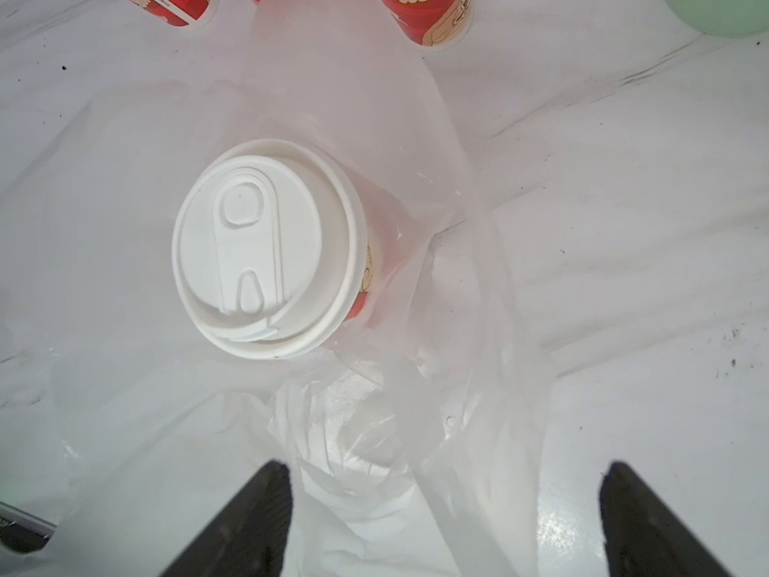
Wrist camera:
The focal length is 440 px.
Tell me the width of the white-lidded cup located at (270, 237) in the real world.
8.4 cm
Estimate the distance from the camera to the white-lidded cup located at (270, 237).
17.8 cm
